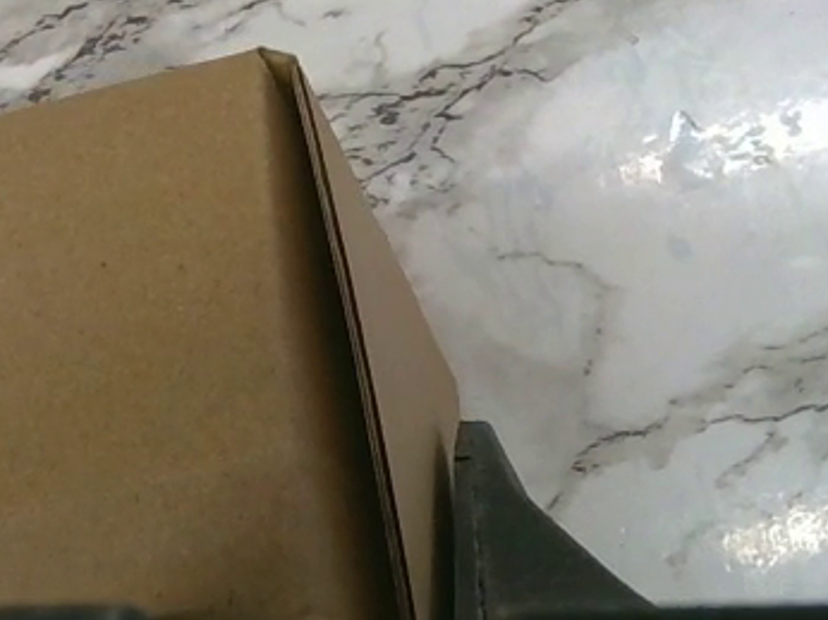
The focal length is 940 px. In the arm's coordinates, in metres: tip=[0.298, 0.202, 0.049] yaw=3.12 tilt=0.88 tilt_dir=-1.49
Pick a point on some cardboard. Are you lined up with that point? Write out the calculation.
Cardboard: pixel (92, 348)
Where the gripper would land if lowered straight down: (464, 424)
Offset right in the image ≈ -0.020 m
Offset up in the image ≈ 0.018 m
Image right, in the arm's axes = (cos(yaw), sin(yaw)) = (cos(3.12), sin(3.12)) = (-1.000, 0.022)
Image up, in the arm's axes = (-sin(yaw), cos(yaw)) = (-0.022, -1.000)
Move = offset right × image right + offset up × image up = -0.020 × (-1.000, 0.022) + 0.018 × (-0.022, -1.000) = (0.020, -0.018) m
Target = tip + move = (0.298, 0.202) + (0.020, -0.018) = (0.318, 0.184) m
Distance to move = √(0.020² + (-0.018)²) = 0.027 m
Lined up (within 0.02 m)? 0.027 ≥ 0.02, so no
